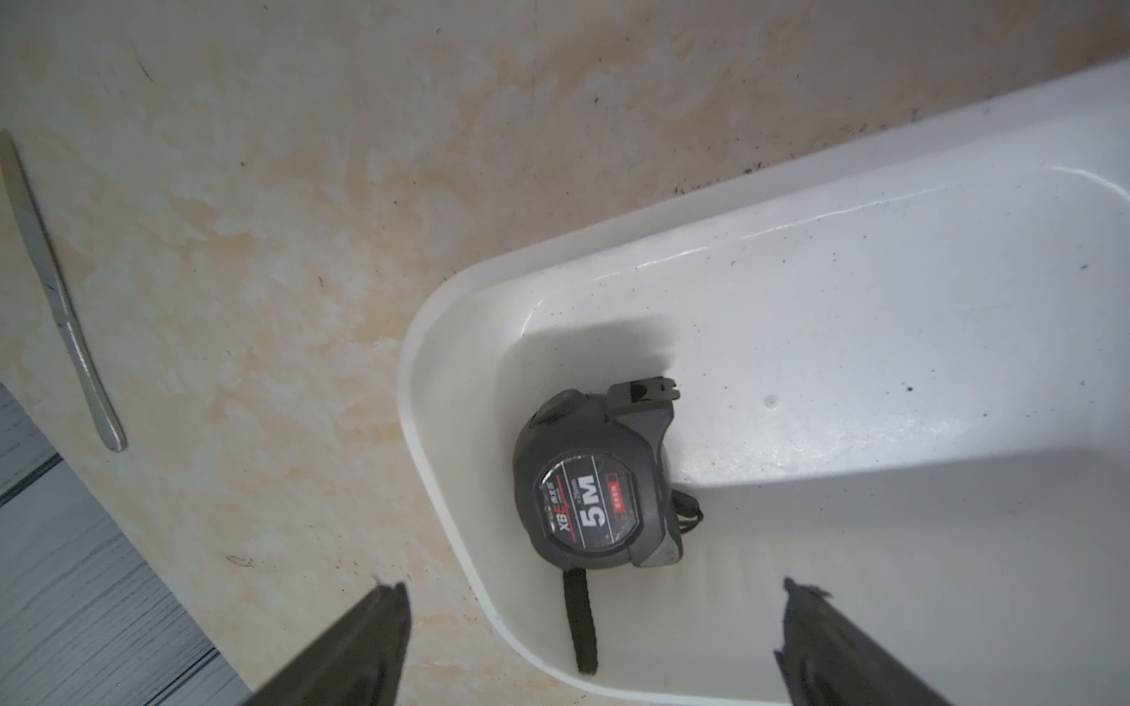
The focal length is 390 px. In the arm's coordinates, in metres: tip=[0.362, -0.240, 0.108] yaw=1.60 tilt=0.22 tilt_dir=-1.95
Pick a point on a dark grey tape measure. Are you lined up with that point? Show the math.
Dark grey tape measure: pixel (590, 482)
Going straight down, the gripper lands at: (609, 463)
Offset right in the picture: about -0.007 m
Offset up in the picture: about -0.009 m
Picture right, in the arm's axes = (cos(yaw), sin(yaw)) = (cos(1.60), sin(1.60)) = (-0.029, 1.000)
Picture up, in the arm's axes = (-sin(yaw), cos(yaw)) = (-1.000, -0.029)
Move = offset right * picture right + offset up * picture up = -0.007 * (-0.029, 1.000) + (-0.009) * (-1.000, -0.029) = (0.009, -0.007) m
New position = tip + move = (0.362, -0.240) + (0.009, -0.007) = (0.371, -0.247) m
Distance to move = sqrt(0.009^2 + (-0.007)^2) = 0.011 m
Lined up (within 0.02 m)? 0.011 < 0.02, so yes
